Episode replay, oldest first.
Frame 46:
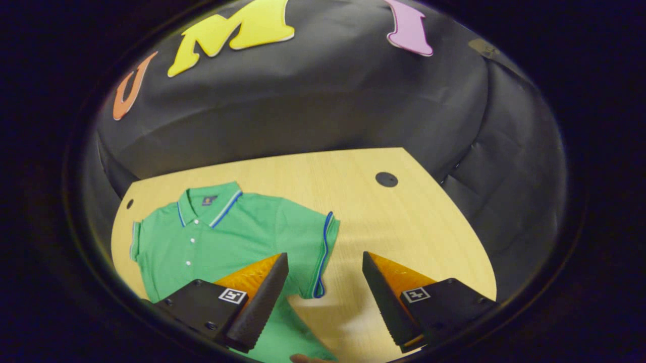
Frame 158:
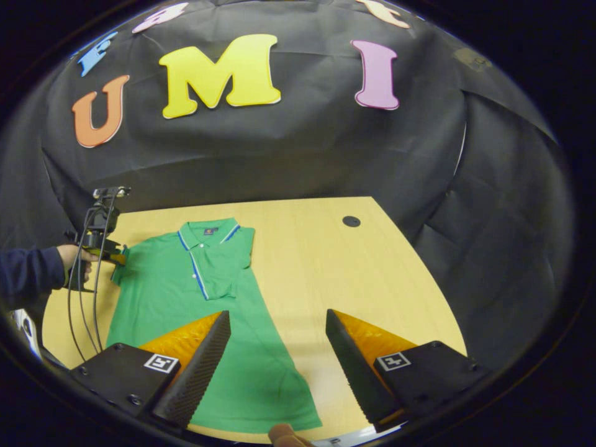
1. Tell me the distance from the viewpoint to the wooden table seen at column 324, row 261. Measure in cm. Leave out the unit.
44.7
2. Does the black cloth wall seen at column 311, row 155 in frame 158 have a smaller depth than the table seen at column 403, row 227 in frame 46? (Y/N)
N
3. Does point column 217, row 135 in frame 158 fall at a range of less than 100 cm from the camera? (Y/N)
Y
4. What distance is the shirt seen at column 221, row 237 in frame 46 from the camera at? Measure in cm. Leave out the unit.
22.9
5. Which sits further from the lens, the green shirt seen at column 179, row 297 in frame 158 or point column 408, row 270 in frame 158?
point column 408, row 270 in frame 158
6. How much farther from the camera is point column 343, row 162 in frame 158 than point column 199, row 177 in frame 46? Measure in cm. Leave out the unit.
24.8
